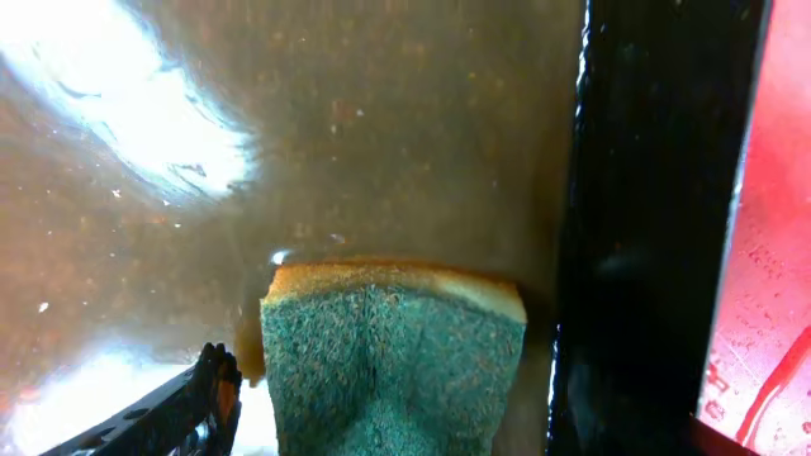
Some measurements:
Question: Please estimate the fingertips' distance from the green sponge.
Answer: 0.010 meters

